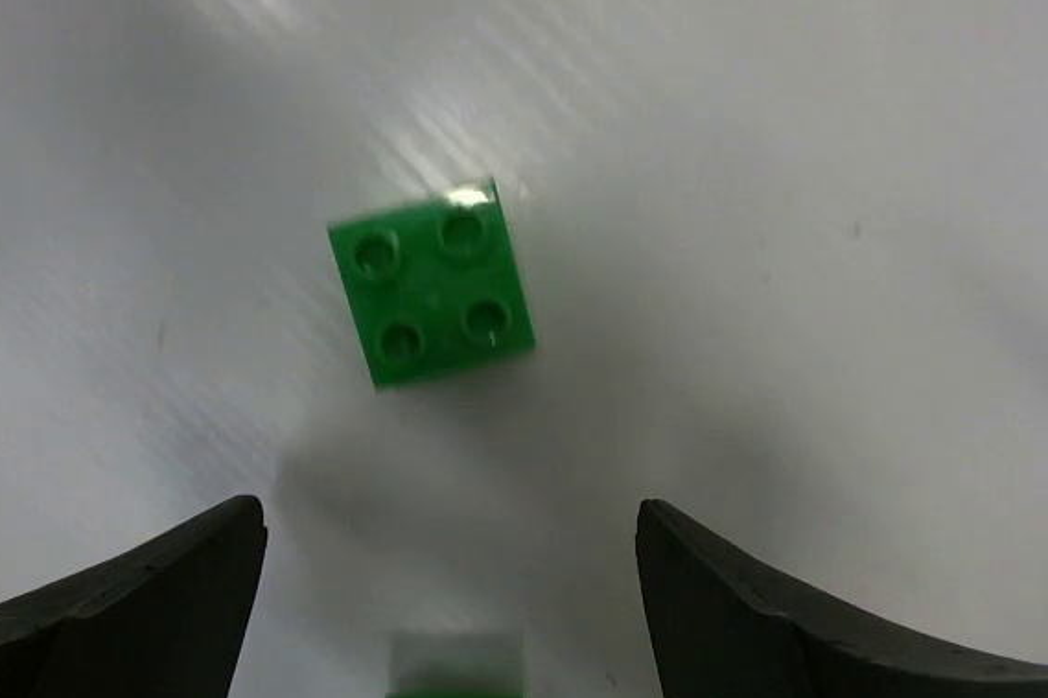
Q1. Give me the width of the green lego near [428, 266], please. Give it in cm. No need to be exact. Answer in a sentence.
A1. The green lego near [428, 266] measures 3 cm across.

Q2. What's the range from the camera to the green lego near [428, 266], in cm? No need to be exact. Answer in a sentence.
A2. The camera sees the green lego near [428, 266] at a depth of 13 cm.

